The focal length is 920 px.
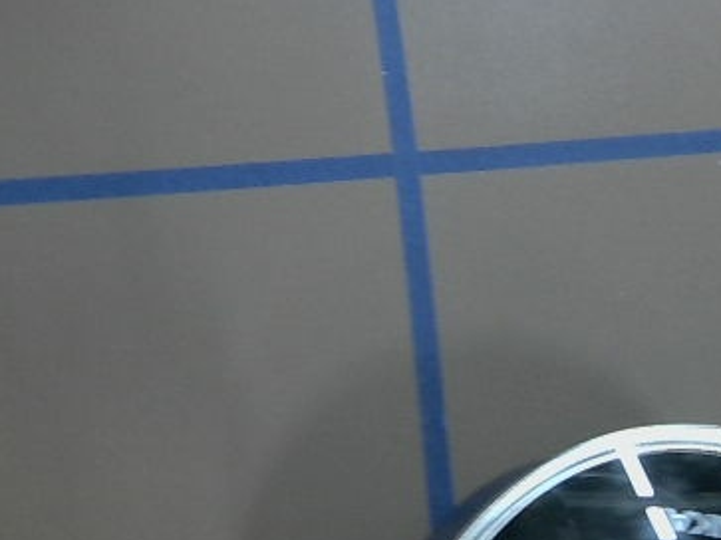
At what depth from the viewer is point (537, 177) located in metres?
0.372

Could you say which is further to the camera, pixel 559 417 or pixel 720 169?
pixel 720 169

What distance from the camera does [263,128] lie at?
0.368 metres

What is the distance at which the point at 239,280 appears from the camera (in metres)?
0.356

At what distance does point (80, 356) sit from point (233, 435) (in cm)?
6.3

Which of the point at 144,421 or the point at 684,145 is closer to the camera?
the point at 144,421

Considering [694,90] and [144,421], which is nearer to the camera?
[144,421]

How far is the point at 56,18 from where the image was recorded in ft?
1.217

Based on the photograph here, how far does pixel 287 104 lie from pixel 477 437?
0.496 ft

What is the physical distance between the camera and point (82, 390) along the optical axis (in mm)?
345

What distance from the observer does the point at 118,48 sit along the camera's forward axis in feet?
1.215

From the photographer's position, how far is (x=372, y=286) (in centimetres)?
35.9

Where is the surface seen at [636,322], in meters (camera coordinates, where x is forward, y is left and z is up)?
(0.363, -0.111, -0.021)

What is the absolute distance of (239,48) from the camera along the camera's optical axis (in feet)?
1.226

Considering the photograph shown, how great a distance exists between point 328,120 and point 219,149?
0.044 metres

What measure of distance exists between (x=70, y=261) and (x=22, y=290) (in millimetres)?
20

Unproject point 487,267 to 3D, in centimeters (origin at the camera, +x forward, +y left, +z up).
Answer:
(36.3, -5.1, 0.1)

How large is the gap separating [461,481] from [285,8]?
201mm

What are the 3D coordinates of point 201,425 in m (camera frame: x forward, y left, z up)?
(0.345, 0.058, -0.058)

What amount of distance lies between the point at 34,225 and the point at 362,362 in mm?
133

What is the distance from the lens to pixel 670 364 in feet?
1.184
